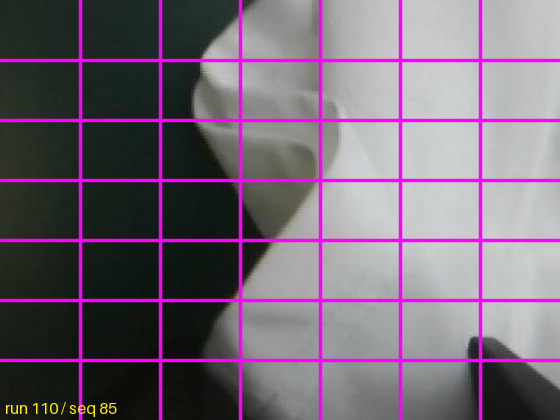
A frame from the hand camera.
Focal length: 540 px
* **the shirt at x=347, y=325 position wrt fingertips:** Right 0.1 cm, up 2.2 cm and back 1.6 cm.
